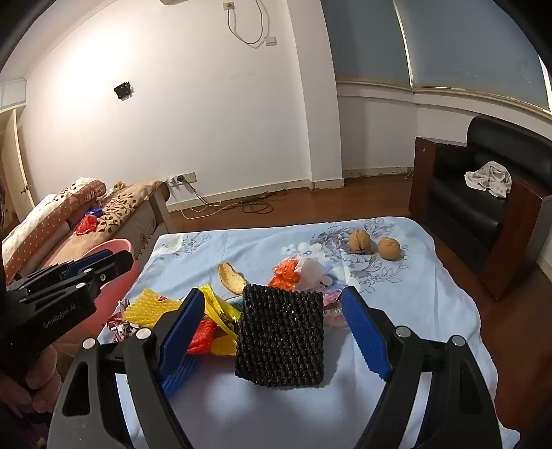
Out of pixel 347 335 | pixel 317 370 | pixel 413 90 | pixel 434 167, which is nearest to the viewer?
pixel 317 370

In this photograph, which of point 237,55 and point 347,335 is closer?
point 347,335

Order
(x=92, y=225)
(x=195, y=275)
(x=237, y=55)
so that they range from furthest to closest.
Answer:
(x=237, y=55) > (x=92, y=225) > (x=195, y=275)

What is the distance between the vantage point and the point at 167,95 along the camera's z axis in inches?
51.16

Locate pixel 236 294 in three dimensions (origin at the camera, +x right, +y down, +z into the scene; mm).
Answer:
(-51, 80, 275)

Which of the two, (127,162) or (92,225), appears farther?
(127,162)

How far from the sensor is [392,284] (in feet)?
0.824

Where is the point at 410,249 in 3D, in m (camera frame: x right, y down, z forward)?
(0.217, 0.024, 0.290)

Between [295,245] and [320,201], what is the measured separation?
4.402 ft

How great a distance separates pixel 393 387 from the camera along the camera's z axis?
0.045 m

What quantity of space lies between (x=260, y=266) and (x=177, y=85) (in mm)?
1748

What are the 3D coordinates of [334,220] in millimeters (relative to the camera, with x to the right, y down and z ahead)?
(396, -91, 1357)

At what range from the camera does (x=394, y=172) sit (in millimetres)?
1952

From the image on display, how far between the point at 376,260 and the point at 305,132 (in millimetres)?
1561

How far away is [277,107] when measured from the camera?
148.5 cm

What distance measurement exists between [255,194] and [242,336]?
1.739 meters

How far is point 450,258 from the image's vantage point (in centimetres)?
85.4

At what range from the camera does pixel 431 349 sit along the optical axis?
6.0 cm

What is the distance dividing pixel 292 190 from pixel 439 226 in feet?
4.077

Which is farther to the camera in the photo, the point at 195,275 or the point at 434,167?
the point at 434,167

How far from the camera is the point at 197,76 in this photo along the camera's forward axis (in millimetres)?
1258

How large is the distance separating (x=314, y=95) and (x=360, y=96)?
53.8 cm

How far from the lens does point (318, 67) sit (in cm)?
121.9
